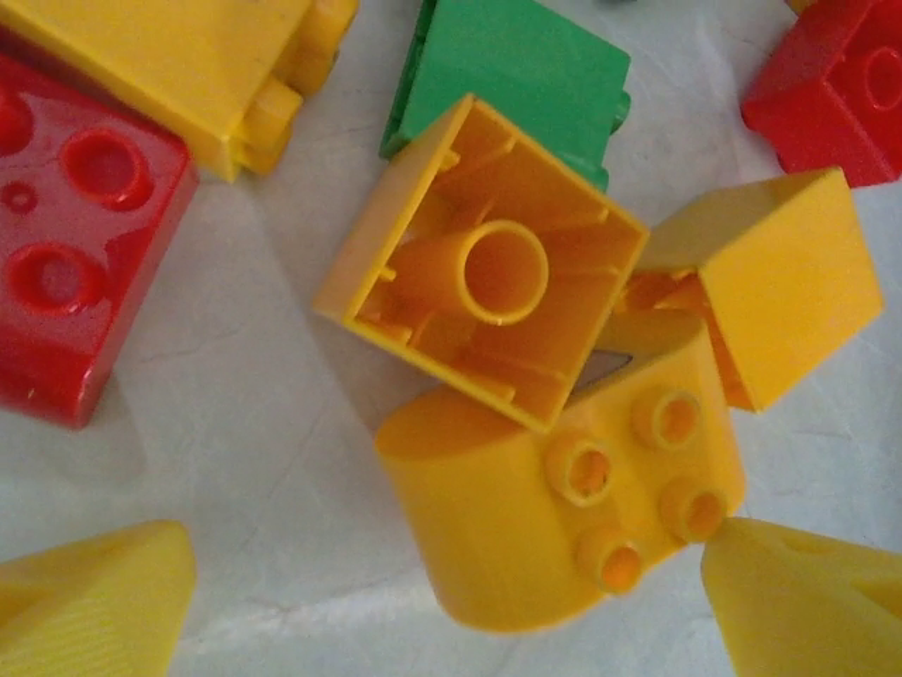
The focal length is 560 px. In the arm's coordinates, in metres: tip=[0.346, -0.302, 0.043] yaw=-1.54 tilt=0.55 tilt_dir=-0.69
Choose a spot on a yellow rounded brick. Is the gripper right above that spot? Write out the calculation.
Yellow rounded brick: at (522, 522)
Spot straight below the gripper: (447, 549)
Error right in the image ≈ 0.005 m
Error up in the image ≈ 0.010 m
Image right, in the arm's axes = (cos(yaw), sin(yaw)) = (cos(-1.54), sin(-1.54)) = (0.031, -1.000)
Image up, in the arm's axes = (-sin(yaw), cos(yaw)) = (1.000, 0.031)
Move = error right × image right + error up × image up = 0.005 × (0.031, -1.000) + 0.010 × (1.000, 0.031) = (0.010, -0.005) m
Target = tip + move = (0.346, -0.302) + (0.010, -0.005) = (0.356, -0.307) m
Length of the move = √(0.010² + (-0.005)²) = 0.011 m
Lined up (within 0.02 m)? 0.011 < 0.02, so yes
